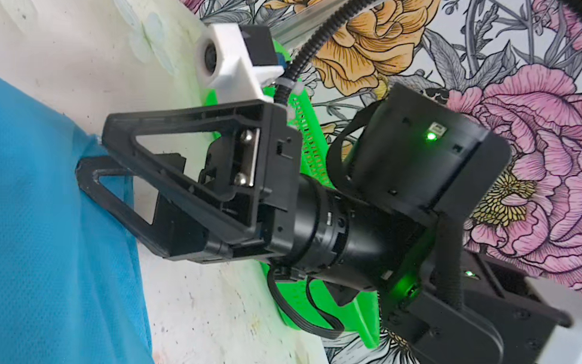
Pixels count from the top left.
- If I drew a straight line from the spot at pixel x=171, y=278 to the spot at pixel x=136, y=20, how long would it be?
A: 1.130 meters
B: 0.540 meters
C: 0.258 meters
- C
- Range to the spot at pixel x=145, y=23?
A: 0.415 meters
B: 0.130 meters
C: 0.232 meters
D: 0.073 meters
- A
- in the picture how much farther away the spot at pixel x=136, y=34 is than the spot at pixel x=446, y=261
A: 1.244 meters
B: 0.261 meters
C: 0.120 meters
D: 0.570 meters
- C
